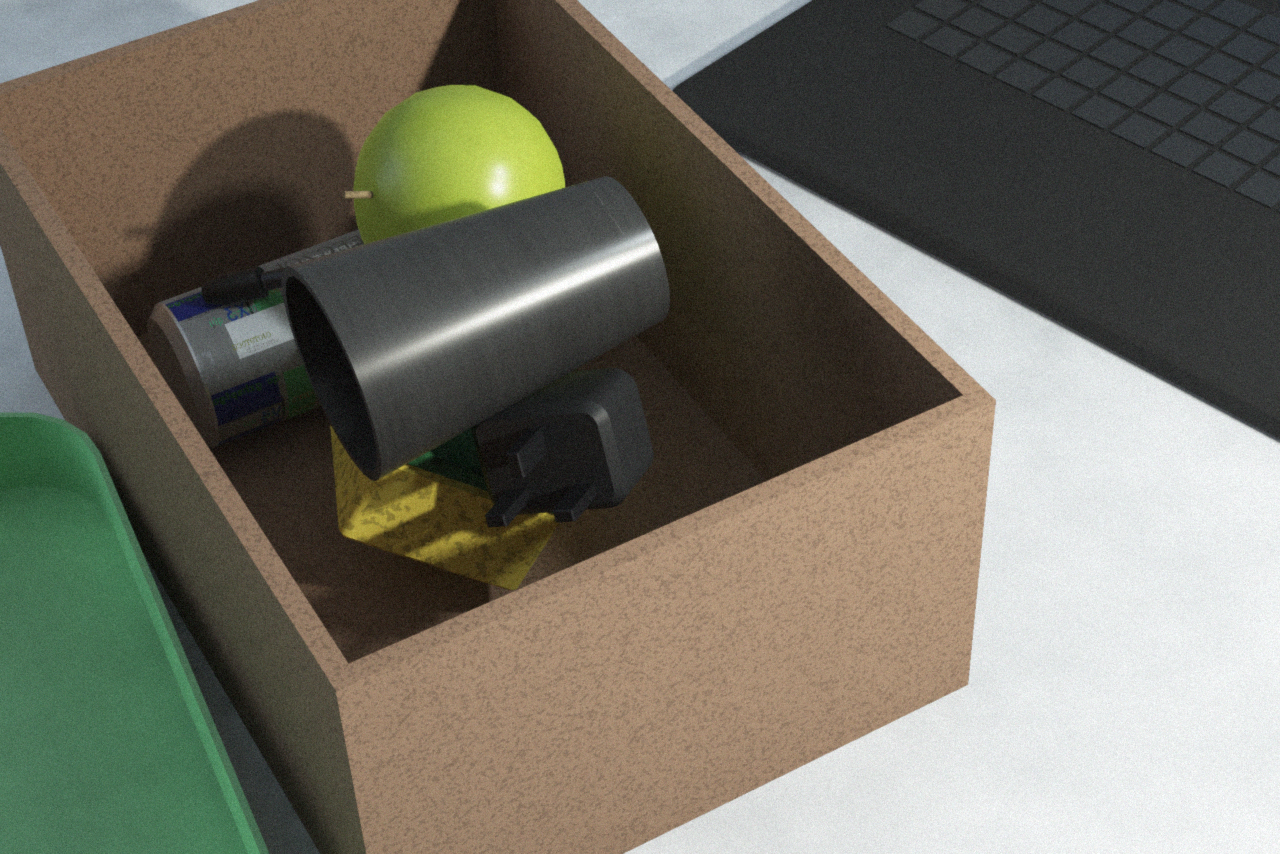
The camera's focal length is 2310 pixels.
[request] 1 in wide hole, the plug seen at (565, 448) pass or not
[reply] No
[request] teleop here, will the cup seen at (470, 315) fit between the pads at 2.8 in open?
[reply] Yes
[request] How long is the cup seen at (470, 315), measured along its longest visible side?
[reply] 4.4 in, roughly.
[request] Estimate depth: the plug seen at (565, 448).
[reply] I'd estimate 26.7 in.
